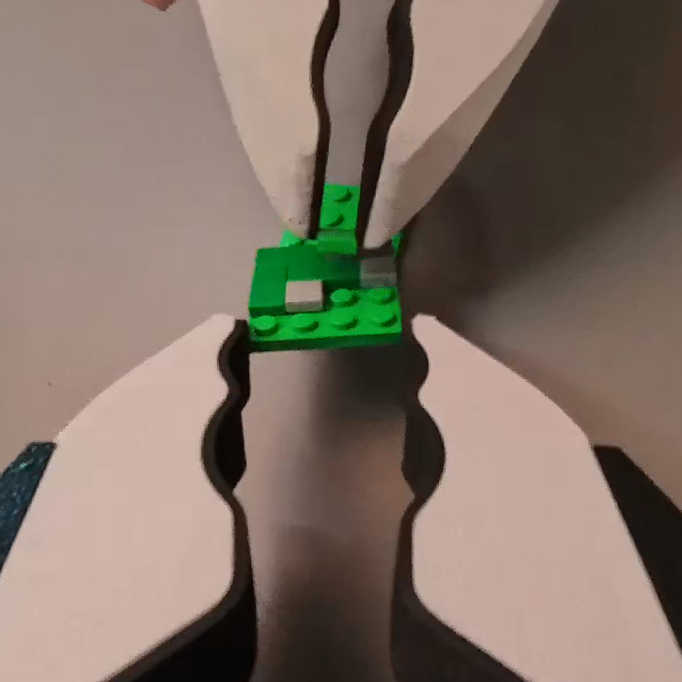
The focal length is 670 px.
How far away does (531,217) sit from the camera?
0.587 ft

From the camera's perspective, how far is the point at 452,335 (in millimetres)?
119

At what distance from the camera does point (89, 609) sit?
0.224ft

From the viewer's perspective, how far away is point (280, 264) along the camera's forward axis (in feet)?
0.51

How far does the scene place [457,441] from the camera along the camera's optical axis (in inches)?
3.73

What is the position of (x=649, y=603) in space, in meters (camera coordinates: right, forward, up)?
(0.033, 0.072, -0.029)

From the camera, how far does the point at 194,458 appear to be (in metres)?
0.09

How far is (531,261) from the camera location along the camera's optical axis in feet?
0.57

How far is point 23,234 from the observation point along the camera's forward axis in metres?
0.21

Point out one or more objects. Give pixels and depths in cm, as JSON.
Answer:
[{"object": "bright green plate assembly", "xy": [327, 300], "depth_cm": 14.7}]
